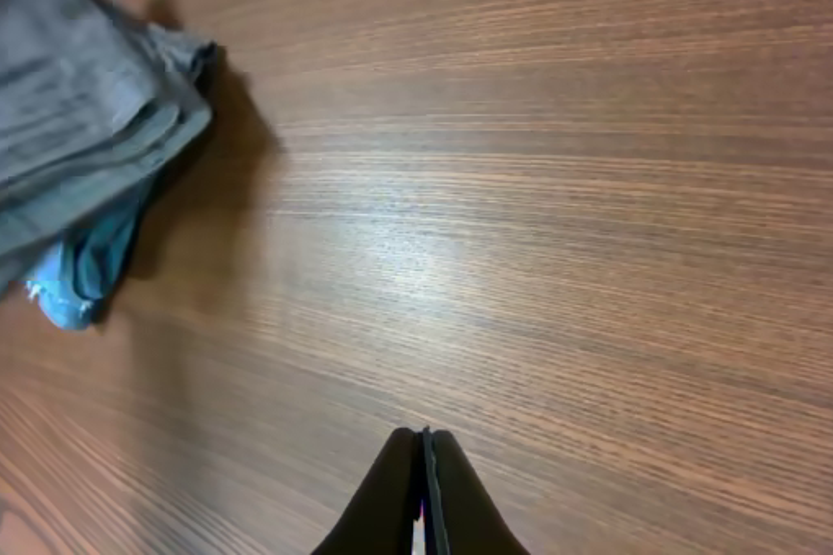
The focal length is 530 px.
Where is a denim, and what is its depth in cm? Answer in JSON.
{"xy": [75, 278], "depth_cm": 43.7}
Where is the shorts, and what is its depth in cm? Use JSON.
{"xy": [36, 115], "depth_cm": 36.8}
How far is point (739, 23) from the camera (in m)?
0.25
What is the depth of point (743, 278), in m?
0.23
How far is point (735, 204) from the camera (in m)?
0.24
